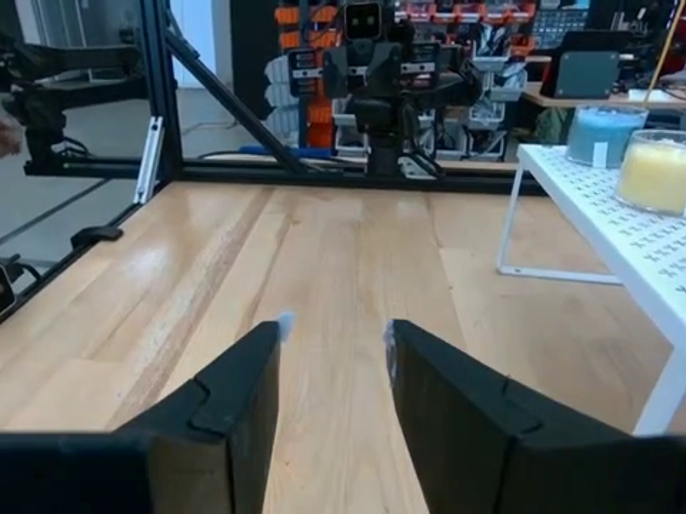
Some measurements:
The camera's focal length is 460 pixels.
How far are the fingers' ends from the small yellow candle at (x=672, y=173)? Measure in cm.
28
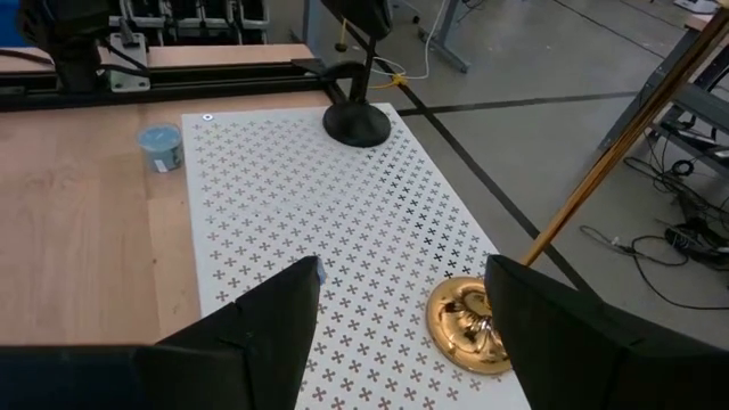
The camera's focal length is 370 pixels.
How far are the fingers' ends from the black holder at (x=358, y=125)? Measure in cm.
26
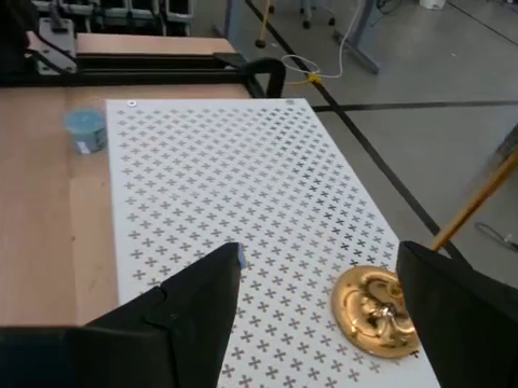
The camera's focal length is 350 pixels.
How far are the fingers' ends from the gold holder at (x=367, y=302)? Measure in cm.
14
